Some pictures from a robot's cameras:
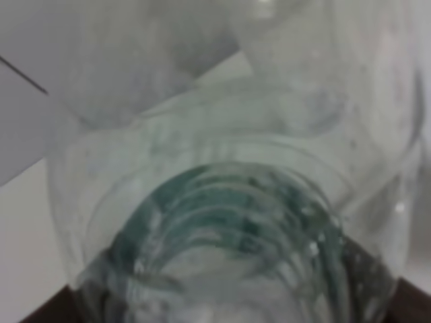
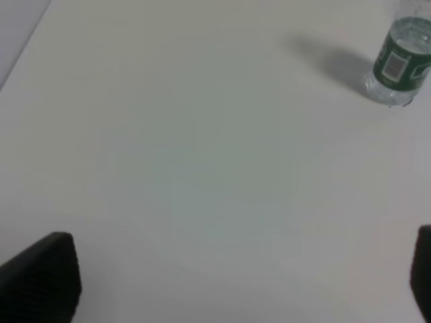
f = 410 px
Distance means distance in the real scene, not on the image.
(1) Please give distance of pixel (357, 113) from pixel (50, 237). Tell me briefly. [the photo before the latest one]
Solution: Straight-line distance, pixel (357, 113) to pixel (50, 237): 27.9 cm.
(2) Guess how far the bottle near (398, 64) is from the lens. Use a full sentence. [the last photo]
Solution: The bottle near (398, 64) has a depth from the camera of 43.8 cm.
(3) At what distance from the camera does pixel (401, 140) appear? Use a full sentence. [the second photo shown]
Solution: The scene depth at pixel (401, 140) is 45.5 cm.
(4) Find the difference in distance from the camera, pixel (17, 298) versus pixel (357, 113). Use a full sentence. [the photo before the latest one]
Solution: Pixel (17, 298) sits deeper in the scene than pixel (357, 113), by 5.2 cm.
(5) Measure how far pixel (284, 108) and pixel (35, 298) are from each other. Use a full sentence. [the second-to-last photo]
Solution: A string stretched from pixel (284, 108) to pixel (35, 298) would measure 25.5 cm.
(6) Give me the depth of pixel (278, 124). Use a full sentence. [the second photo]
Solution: The camera is separated from pixel (278, 124) by 46.7 cm.
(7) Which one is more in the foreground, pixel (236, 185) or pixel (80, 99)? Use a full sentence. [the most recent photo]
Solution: Measured from the camera, the closer of pixel (236, 185) and pixel (80, 99) is pixel (236, 185).
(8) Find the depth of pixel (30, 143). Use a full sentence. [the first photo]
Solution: From the look of it, pixel (30, 143) is 40.4 cm from the camera.
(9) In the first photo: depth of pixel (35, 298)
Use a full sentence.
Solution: The estimated depth of pixel (35, 298) from the camera is 34.2 cm.
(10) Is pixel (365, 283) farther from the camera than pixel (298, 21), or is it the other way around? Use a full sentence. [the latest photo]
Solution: Ranking pixel (365, 283) and pixel (298, 21) by depth, the farther comes out as pixel (298, 21).
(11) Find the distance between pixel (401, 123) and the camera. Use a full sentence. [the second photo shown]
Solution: Pixel (401, 123) sits 47.3 cm from the camera.
